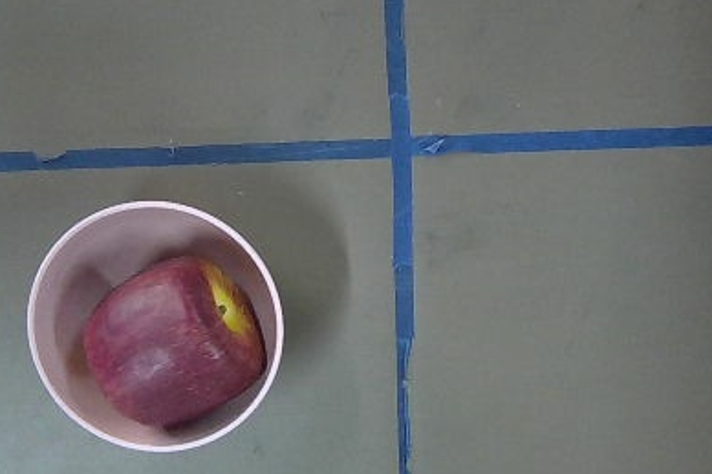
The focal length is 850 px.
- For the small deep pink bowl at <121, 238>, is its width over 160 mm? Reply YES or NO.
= NO
